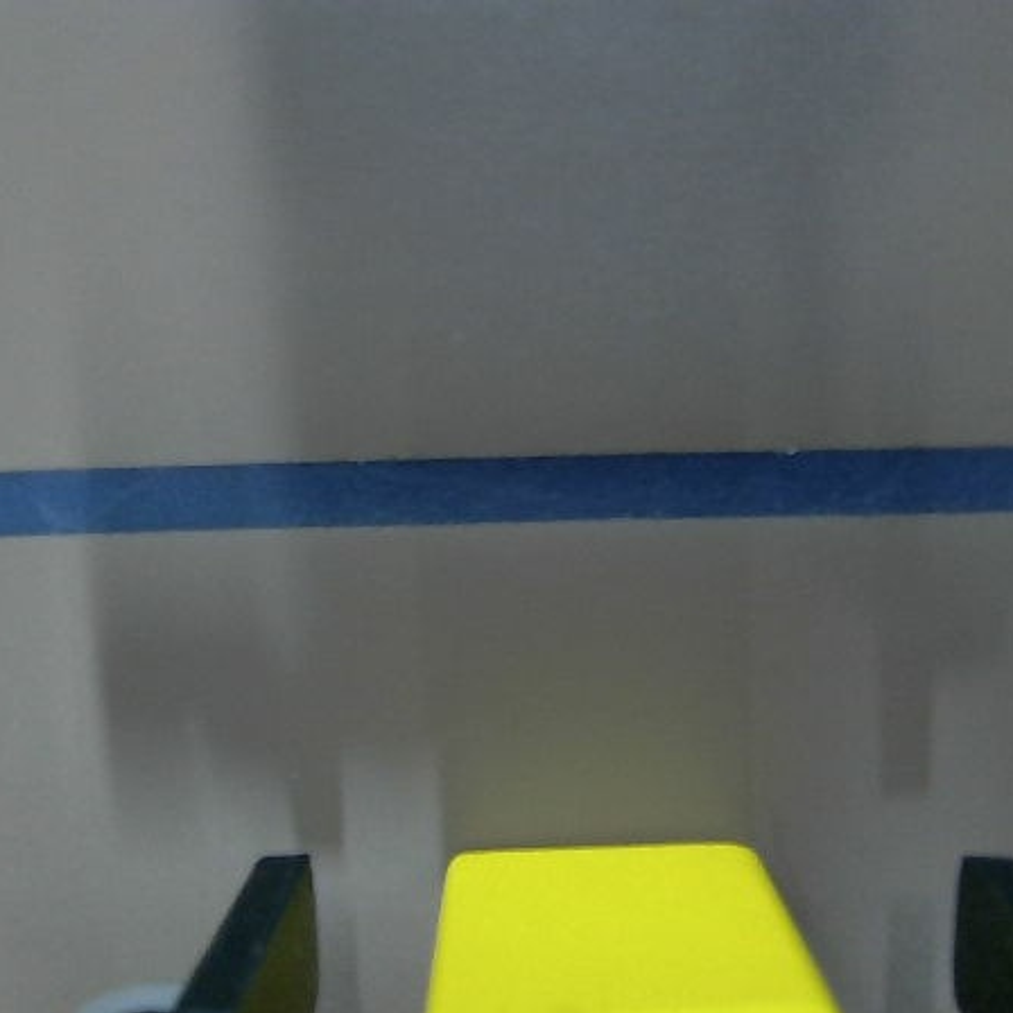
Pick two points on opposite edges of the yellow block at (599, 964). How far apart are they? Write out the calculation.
True size ≈ 4.9 cm
Edges: (435, 964), (812, 964)
Size in pixels = 812 - 435 = 377 px
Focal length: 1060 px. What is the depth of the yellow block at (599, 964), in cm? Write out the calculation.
Distance from the camera = focal length · true size / size in pixels = 1060 · 4.9 / 377 = 13.8 cm
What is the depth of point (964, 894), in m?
0.134
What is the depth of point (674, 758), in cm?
17.5
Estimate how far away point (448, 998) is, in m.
0.132
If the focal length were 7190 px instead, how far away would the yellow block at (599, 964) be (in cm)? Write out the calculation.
Distance from the camera = focal length · true size / size in pixels = 7190 · 4.9 / 377 = 93.5 cm
